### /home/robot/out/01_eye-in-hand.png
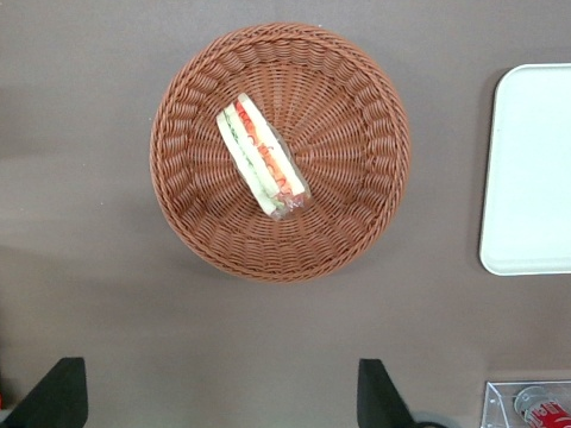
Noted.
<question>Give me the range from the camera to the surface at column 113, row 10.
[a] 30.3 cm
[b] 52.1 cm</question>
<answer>b</answer>
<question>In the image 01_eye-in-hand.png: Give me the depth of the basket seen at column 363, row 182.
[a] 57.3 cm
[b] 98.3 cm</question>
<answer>a</answer>
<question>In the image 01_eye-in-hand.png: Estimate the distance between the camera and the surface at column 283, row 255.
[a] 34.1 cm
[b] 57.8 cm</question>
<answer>b</answer>
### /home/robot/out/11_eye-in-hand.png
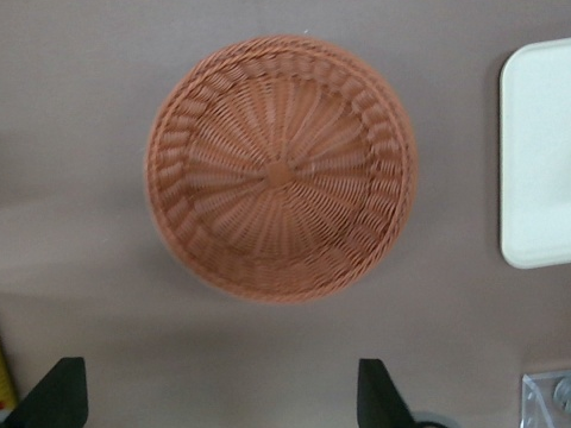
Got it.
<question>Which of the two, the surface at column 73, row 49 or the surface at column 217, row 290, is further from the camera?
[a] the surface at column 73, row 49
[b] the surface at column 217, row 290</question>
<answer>b</answer>
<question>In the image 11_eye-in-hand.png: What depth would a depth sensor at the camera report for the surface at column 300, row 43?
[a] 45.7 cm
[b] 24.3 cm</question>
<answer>a</answer>
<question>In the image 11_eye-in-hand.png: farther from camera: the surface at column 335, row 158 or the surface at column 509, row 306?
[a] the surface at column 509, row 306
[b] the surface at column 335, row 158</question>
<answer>a</answer>
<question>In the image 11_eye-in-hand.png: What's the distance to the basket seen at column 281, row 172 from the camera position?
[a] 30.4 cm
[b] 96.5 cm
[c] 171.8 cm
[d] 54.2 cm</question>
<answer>d</answer>
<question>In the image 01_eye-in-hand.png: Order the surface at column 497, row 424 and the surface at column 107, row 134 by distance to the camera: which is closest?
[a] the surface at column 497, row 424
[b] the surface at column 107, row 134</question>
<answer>b</answer>
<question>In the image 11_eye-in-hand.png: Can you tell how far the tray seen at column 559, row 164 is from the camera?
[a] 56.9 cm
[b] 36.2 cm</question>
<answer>a</answer>
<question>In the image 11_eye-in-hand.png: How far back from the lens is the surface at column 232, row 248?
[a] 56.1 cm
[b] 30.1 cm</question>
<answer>a</answer>
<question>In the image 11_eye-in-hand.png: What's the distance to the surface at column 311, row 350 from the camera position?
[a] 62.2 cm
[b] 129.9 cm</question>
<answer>a</answer>
